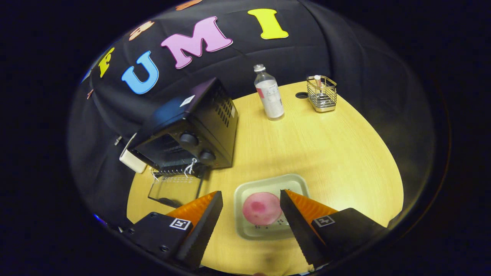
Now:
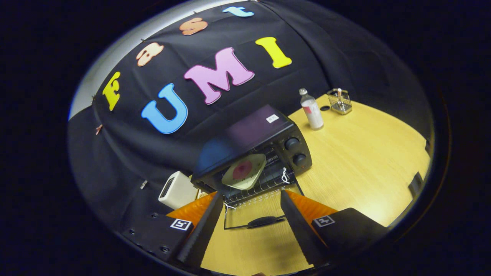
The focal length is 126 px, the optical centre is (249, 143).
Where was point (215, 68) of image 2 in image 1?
[191, 35]
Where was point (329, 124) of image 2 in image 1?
[292, 116]
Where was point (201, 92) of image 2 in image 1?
[173, 58]
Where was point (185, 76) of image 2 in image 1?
[162, 43]
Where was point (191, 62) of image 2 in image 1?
[171, 32]
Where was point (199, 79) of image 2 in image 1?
[173, 46]
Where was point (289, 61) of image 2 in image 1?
[284, 34]
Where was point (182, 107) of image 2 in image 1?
[154, 71]
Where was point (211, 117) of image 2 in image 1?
[180, 80]
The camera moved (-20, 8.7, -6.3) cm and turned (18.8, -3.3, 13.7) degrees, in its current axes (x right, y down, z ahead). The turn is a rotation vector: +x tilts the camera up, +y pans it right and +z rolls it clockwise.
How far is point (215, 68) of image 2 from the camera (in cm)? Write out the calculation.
Same point in image 1: (191, 35)
Lens distortion: too large to triangulate
Depth ≈ 60.4 cm
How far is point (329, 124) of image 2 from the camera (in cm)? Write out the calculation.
Same point in image 1: (292, 116)
Lens distortion: too large to triangulate
Depth ≈ 44.7 cm
